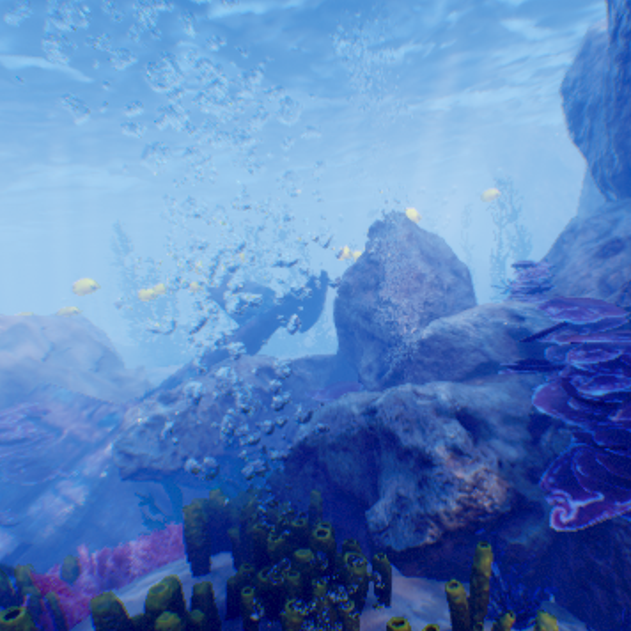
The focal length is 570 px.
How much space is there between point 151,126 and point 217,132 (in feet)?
12.2

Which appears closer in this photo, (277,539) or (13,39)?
(277,539)

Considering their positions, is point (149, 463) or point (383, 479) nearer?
point (383, 479)

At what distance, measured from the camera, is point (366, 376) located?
410 inches

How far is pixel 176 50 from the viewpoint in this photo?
21.0 meters

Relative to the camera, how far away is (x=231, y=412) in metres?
10.5

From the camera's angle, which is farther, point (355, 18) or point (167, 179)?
point (167, 179)

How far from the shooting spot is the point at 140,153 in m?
35.8

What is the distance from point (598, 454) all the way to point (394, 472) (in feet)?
6.32

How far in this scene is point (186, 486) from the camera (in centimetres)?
1136

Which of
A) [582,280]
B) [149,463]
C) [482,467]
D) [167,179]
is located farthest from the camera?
[167,179]

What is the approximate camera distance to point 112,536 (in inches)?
428

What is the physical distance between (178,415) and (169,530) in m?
2.54

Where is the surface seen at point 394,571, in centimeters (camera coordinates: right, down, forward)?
(77, 240, 528)

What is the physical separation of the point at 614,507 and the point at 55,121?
98.1 feet

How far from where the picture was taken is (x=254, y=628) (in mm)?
4032

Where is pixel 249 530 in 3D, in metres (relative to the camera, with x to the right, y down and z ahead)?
(-0.56, 1.94, 5.25)

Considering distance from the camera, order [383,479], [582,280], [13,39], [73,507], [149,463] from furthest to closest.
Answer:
1. [13,39]
2. [73,507]
3. [149,463]
4. [582,280]
5. [383,479]

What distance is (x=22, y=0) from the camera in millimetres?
16874

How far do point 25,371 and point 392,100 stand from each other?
22738 mm

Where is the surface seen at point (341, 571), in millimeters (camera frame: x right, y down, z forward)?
(210, 1850, 4118)

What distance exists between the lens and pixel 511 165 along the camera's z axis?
39891 mm

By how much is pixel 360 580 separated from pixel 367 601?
0.56 meters
